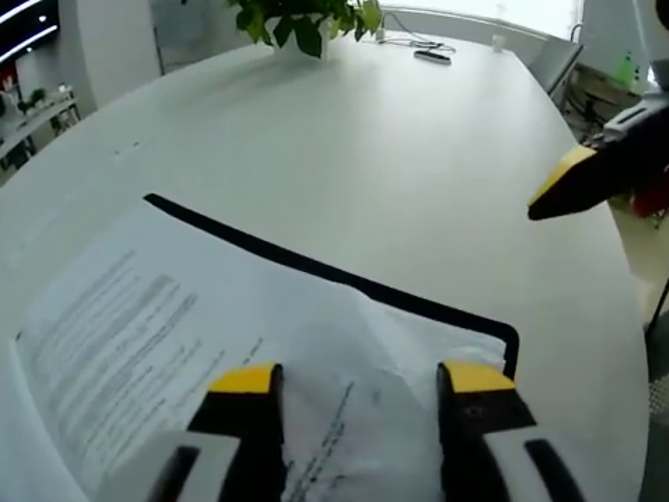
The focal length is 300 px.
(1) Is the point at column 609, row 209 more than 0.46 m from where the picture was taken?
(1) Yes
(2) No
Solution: 2
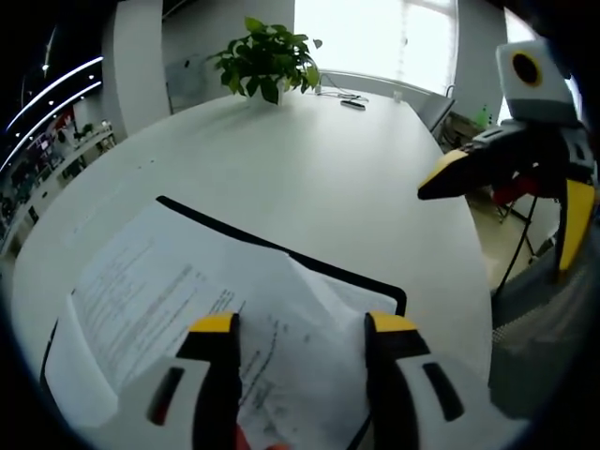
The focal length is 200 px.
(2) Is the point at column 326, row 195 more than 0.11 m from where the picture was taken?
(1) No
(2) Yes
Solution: 2
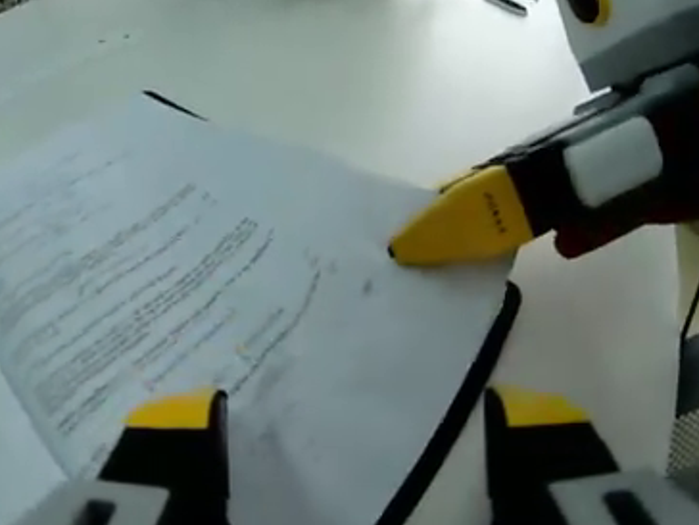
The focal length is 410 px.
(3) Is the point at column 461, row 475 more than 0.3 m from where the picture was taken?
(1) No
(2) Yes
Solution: 1
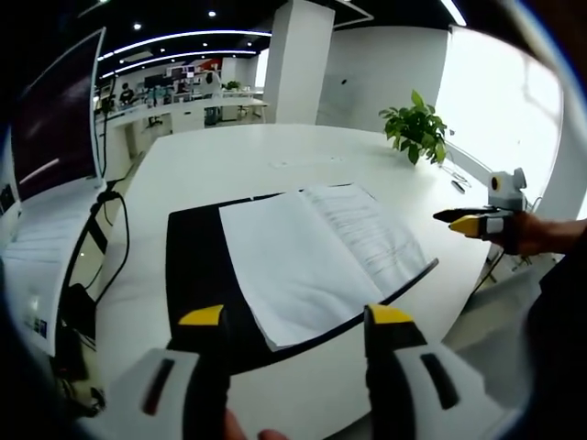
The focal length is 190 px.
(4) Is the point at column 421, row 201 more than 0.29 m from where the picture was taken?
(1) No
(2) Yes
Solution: 2
